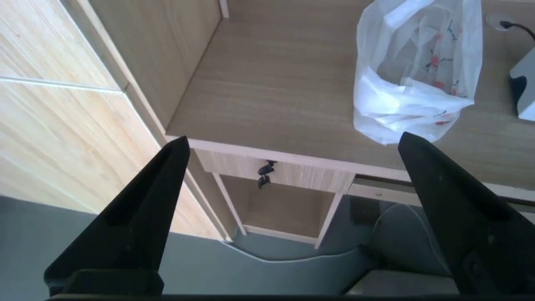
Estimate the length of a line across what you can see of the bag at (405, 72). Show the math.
Actual span ≈ 18.8 cm
Edge pixels: (355, 72), (480, 72)
Span in the image = 480 - 355 = 125 px
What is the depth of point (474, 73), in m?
0.408
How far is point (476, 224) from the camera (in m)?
0.084
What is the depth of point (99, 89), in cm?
36.5
